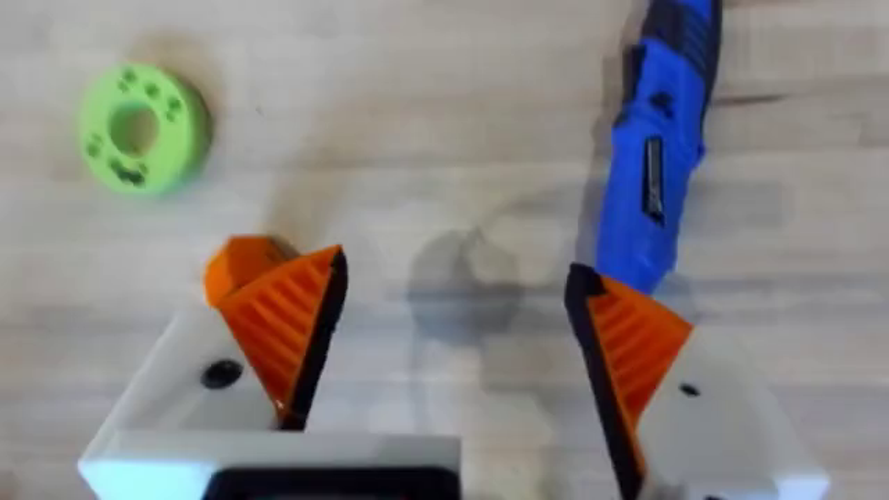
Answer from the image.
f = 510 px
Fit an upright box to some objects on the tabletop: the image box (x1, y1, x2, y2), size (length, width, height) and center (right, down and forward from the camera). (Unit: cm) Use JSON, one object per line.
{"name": "green ring", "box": [79, 64, 210, 194], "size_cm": [8.8, 8.7, 2.0], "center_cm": [-21.0, -8.3, 36.2]}

